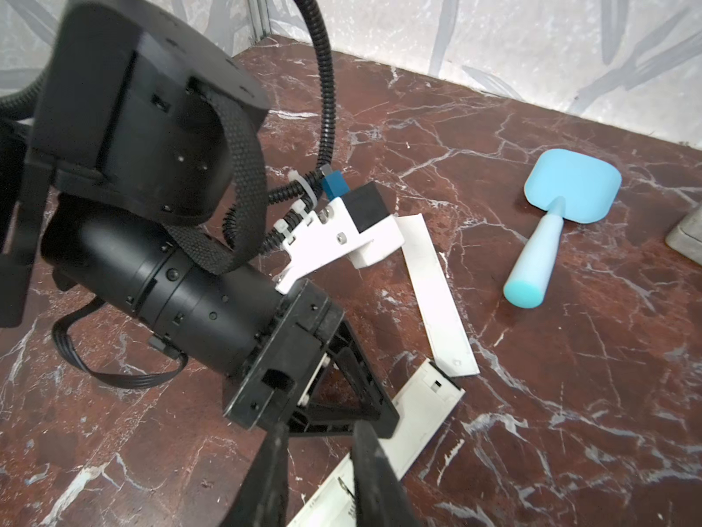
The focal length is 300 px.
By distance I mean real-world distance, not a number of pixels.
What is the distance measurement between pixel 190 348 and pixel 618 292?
32.5 cm

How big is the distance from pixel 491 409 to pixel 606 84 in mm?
417

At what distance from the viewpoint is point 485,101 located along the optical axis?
43.1 centimetres

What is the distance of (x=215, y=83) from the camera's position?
94 mm

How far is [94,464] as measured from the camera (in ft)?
0.613

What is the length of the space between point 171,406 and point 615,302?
1.175 ft

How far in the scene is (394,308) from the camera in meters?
0.259

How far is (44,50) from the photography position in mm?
376

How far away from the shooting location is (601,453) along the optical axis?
0.207 meters

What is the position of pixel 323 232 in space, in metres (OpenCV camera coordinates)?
(-0.019, -0.018, 0.190)

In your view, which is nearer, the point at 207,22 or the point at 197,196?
the point at 197,196

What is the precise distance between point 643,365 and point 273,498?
0.938 feet

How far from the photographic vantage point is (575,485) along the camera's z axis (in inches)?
7.74

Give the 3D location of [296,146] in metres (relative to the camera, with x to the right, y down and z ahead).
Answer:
(-0.074, -0.142, 0.382)

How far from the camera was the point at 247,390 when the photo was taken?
0.117m

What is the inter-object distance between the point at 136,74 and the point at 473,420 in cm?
25.1

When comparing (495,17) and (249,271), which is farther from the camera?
(495,17)

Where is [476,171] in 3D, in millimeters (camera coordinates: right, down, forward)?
(138, -96, 352)

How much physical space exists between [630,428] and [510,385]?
7.1 centimetres

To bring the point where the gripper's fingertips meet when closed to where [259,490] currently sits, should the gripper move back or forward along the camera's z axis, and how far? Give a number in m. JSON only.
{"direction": "back", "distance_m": 0.030}

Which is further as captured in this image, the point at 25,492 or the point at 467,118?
the point at 467,118

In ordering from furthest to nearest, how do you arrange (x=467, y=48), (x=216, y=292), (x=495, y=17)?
(x=467, y=48), (x=495, y=17), (x=216, y=292)

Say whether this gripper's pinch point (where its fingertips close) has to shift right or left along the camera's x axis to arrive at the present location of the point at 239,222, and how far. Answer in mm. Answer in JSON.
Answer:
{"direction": "left", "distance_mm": 28}

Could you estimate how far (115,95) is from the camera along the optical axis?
0.287 ft

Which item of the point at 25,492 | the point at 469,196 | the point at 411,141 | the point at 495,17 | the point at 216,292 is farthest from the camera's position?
the point at 495,17

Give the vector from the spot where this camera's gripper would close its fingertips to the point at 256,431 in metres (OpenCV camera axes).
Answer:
(-0.055, 0.060, 0.109)

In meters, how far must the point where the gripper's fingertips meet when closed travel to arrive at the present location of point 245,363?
0.061
